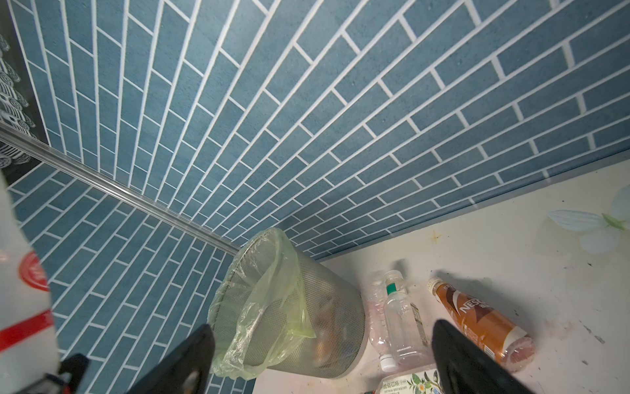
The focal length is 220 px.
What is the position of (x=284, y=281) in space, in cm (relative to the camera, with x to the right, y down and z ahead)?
(-6.0, 11.8, 37.4)

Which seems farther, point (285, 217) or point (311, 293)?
point (285, 217)

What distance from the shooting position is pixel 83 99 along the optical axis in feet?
1.582

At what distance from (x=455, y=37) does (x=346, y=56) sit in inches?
5.65

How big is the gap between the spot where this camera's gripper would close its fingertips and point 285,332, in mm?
328

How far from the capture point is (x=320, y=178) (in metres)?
0.533

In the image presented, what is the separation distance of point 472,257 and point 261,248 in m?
0.475

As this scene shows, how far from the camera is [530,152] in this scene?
38.9 cm

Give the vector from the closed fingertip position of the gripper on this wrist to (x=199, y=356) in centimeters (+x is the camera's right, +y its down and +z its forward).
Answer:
(-4.3, 0.0, -1.4)

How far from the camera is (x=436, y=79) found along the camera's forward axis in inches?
13.06

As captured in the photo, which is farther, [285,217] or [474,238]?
[285,217]

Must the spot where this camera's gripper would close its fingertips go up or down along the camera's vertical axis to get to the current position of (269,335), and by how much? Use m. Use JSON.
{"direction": "down", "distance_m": 0.146}

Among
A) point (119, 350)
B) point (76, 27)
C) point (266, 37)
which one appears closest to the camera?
point (266, 37)

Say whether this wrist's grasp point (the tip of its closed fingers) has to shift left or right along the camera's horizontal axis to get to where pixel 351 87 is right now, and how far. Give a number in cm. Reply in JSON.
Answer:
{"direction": "right", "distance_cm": 5.2}

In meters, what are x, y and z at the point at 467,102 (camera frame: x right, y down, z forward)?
(0.229, -0.152, 0.347)

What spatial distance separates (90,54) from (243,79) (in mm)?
288

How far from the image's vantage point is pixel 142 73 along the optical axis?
0.409 metres

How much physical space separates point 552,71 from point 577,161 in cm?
18.8

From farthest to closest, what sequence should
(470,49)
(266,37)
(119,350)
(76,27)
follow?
(119,350) > (76,27) > (266,37) > (470,49)

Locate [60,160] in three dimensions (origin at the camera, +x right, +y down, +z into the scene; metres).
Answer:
(-0.764, -0.127, 0.651)

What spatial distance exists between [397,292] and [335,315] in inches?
5.36

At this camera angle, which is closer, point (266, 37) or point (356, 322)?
point (266, 37)

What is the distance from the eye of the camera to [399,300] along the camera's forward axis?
1.480 feet

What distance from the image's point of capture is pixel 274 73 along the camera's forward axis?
36.7cm

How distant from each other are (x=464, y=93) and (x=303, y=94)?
0.832ft

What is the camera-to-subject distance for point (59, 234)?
1.992 feet

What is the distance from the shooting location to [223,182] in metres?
0.617
